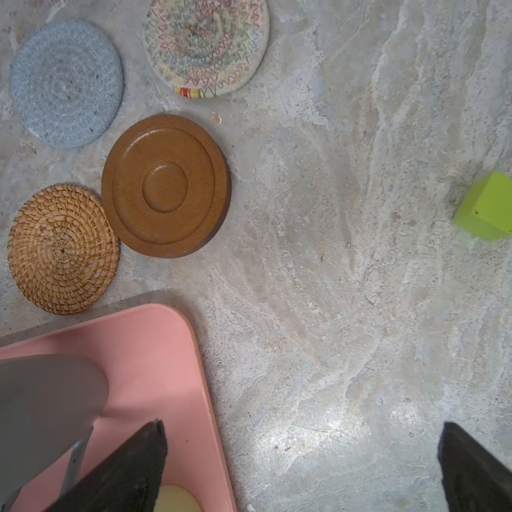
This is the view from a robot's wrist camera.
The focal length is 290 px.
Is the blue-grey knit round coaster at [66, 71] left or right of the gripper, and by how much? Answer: Left by 208 millimetres
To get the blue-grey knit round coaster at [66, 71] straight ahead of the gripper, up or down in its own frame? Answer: Up
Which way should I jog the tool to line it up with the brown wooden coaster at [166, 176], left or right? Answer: Left
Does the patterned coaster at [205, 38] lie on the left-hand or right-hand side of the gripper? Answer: Left
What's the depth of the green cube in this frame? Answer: Roughly 185 millimetres
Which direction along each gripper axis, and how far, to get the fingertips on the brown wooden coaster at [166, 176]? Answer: Left by 111 millimetres; up by 46 millimetres; forward by 183 millimetres
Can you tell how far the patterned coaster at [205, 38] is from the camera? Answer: Roughly 236 millimetres
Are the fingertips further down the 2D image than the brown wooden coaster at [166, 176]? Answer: Yes
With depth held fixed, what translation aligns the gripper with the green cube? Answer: Right by 125 millimetres; up by 38 millimetres
